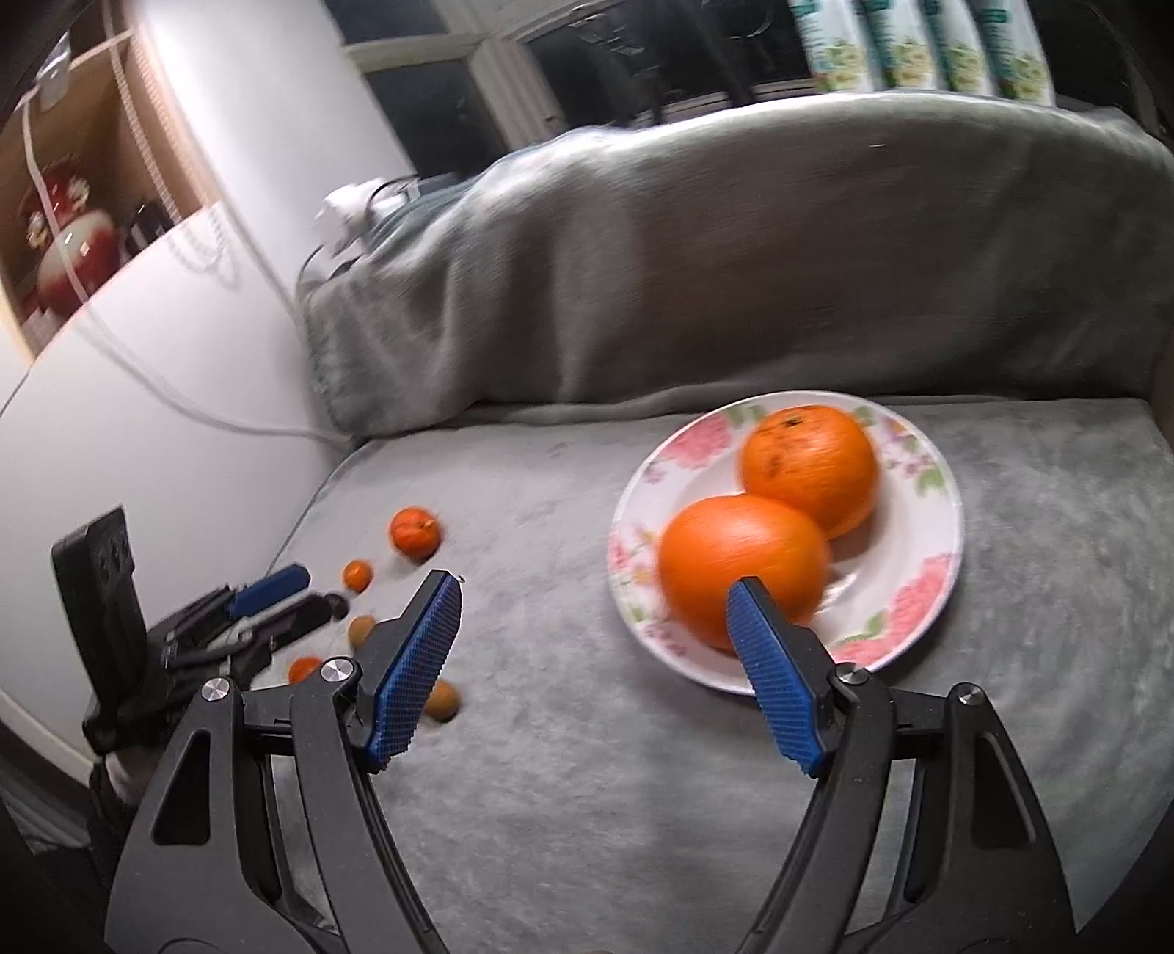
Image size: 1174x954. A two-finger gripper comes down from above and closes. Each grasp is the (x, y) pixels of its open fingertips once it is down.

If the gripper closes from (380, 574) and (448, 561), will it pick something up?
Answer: No

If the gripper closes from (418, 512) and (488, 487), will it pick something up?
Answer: No

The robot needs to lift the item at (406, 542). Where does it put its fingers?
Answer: [[394, 567], [447, 511]]

